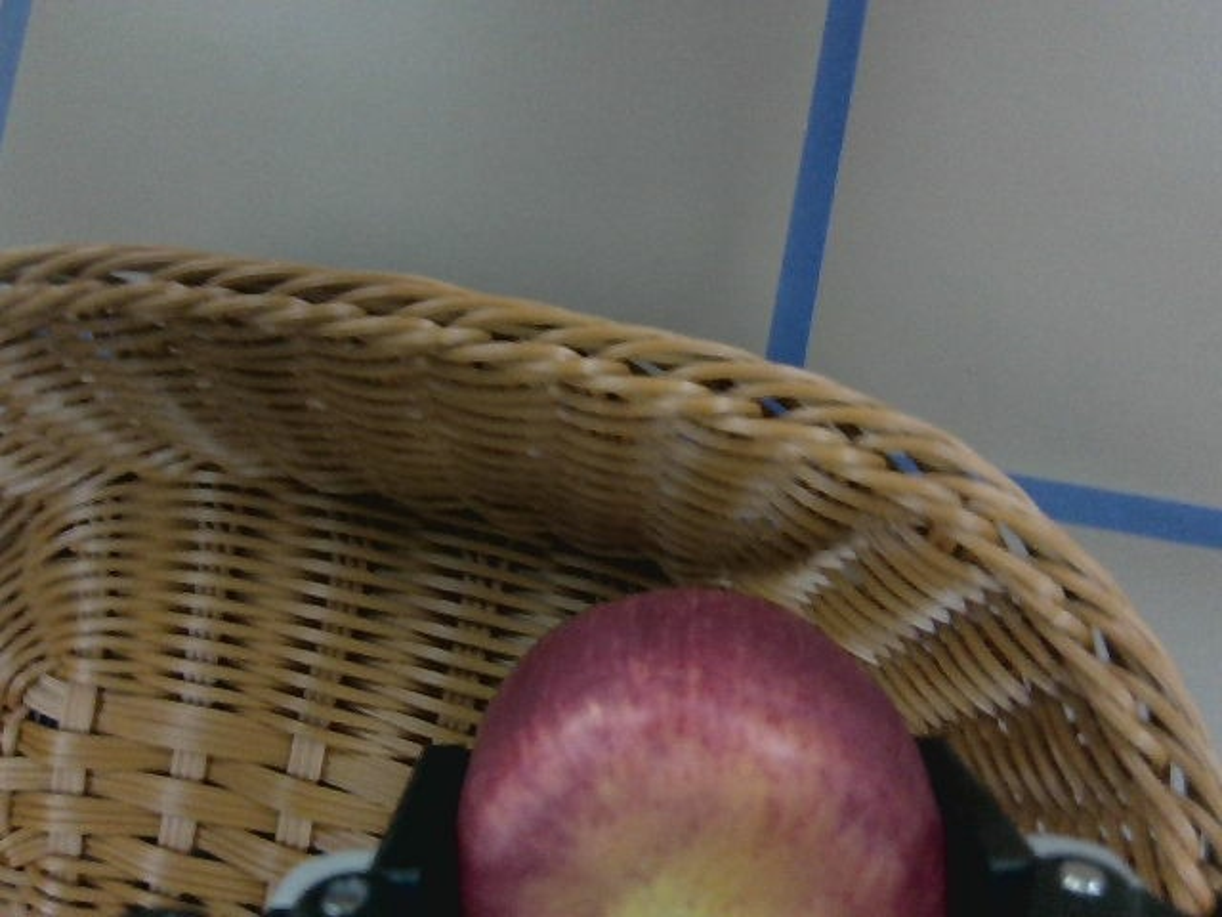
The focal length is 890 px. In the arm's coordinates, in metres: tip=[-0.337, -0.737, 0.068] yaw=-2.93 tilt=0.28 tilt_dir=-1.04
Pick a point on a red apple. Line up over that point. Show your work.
Red apple: pixel (684, 755)
Going straight down, the gripper lands at: (680, 778)
Error right in the picture ≈ 0.002 m
Error up in the picture ≈ 0.011 m
Picture right, in the arm's axes = (cos(yaw), sin(yaw)) = (cos(-2.93), sin(-2.93)) = (-0.978, -0.210)
Picture up, in the arm's axes = (-sin(yaw), cos(yaw)) = (0.210, -0.978)
Move = error right × picture right + error up × picture up = 0.002 × (-0.978, -0.210) + 0.011 × (0.210, -0.978) = (0.000, -0.011) m
Goal = tip + move = (-0.337, -0.737) + (0.000, -0.011) = (-0.337, -0.748) m
Distance to move = √(0.000² + (-0.011)²) = 0.011 m
Lined up already (within 0.02 m)? 0.011 < 0.02, so yes
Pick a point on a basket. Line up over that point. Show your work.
Basket: pixel (308, 495)
Going straight down, the gripper lands at: (680, 778)
Error right in the picture ≈ -0.092 m
Error up in the picture ≈ 0.060 m
Picture right, in the arm's axes = (cos(yaw), sin(yaw)) = (cos(-2.93), sin(-2.93)) = (-0.978, -0.210)
Picture up, in the arm's axes = (-sin(yaw), cos(yaw)) = (0.210, -0.978)
Move = error right × picture right + error up × picture up = -0.092 × (-0.978, -0.210) + 0.060 × (0.210, -0.978) = (0.103, -0.039) m
Goal = tip + move = (-0.337, -0.737) + (0.103, -0.039) = (-0.234, -0.776) m
Distance to move = √(0.103² + (-0.039)²) = 0.110 m
Lined up already (within 0.02 m)? 0.110 ≥ 0.02, so no
